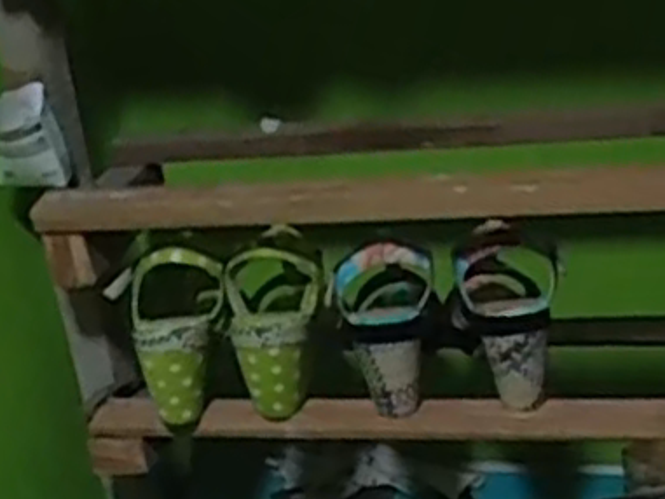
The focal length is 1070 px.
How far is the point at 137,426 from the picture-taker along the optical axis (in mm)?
932

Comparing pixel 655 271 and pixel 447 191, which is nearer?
pixel 447 191

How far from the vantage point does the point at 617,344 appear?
1.005m

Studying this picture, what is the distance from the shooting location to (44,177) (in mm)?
899

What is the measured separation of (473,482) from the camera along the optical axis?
1.192 m

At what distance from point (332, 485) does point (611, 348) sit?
1.292ft

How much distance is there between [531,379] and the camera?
2.772ft

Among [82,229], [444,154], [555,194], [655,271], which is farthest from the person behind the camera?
[655,271]

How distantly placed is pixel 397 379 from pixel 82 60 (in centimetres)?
50.4

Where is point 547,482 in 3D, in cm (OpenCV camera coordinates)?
(23.8, 25.8, 118.5)

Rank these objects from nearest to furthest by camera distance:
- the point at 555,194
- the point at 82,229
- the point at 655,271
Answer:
the point at 555,194 < the point at 82,229 < the point at 655,271

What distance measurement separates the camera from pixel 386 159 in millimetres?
968

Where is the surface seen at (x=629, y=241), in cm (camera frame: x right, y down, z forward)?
(29.8, -0.8, 107.1)

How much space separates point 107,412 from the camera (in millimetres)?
927

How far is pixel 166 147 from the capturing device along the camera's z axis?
1021 mm

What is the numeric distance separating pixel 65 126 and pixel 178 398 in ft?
0.842

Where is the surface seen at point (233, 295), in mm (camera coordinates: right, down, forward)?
(-82, 38, 883)

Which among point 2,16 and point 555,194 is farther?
point 2,16

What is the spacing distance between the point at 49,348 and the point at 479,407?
428 millimetres

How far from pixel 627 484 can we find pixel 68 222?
65.0 cm

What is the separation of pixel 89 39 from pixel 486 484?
63.9cm

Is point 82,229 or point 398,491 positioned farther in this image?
point 398,491

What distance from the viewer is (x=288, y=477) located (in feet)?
4.126
